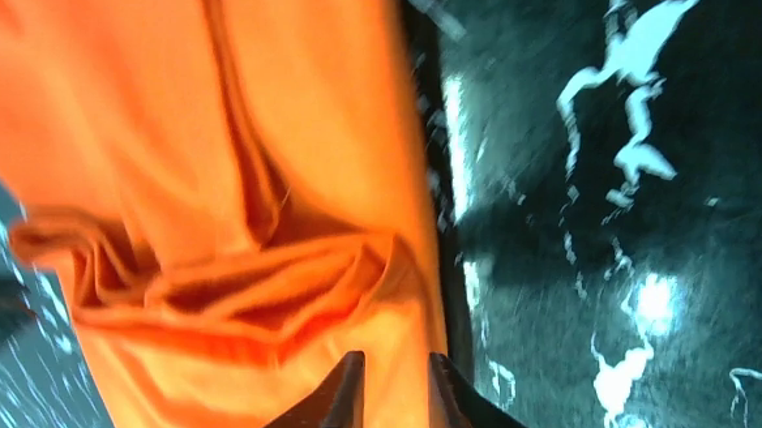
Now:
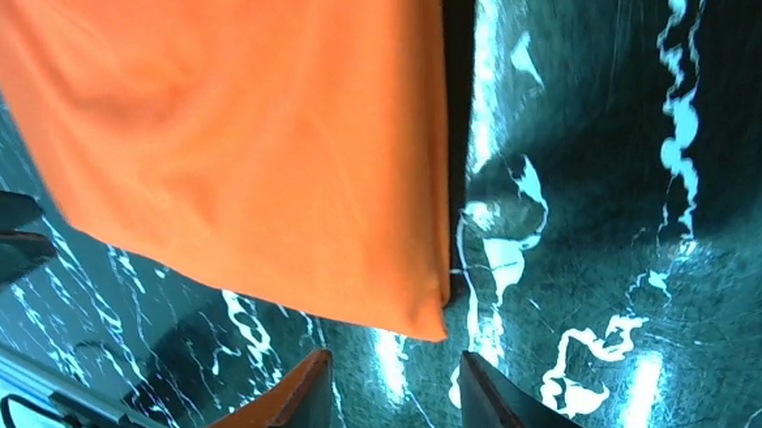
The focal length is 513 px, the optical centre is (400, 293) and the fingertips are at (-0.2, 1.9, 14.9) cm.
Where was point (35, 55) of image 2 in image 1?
[133, 374]
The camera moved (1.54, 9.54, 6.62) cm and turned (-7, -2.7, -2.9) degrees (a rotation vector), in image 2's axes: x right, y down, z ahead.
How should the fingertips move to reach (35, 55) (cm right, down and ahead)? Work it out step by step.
In image 1: (133, 374)
Lens distortion: small
Corrected for the turn = (133, 374) rotated by (7, 2.7, 2.9) degrees = (163, 297)
Parallax in y = 297 − 55 = 242 px
Pixels from centre = 297 − 293 = 4 px
Depth = (focal length × move down − pixels from centre × move ahead) / parallax = (513 × 9.54 − 4 × 6.62) / 242 = (4894.02 − 26.48) / 242 = 4867.54 / 242 = 20.1 cm
Right of the camera ≈ -14.5 cm
Down from the camera ≈ -9.5 cm
From the fingertips = (right, down, depth) − fingertips = (-14.5, -9.5, 20.1) − (-0.2, 1.9, 14.9) = (-14.3, -11.4, 5.2) cm
Would closing now pinch that exact spot? no
